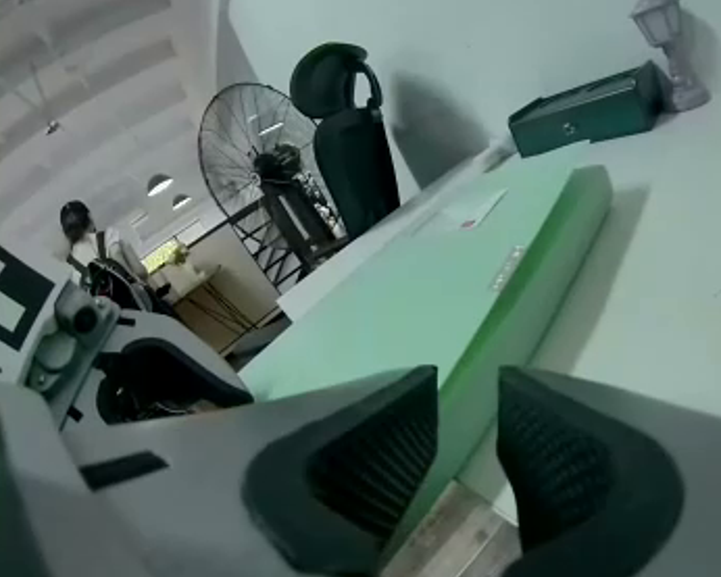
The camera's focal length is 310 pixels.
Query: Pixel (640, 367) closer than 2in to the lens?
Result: no
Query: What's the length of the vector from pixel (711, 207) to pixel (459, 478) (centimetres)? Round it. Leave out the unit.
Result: 25
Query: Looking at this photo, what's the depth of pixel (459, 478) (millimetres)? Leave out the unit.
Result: 150
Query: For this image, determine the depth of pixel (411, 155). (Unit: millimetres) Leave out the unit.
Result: 963
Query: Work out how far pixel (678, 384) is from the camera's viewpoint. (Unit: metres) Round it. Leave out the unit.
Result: 0.10
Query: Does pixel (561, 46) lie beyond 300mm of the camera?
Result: yes
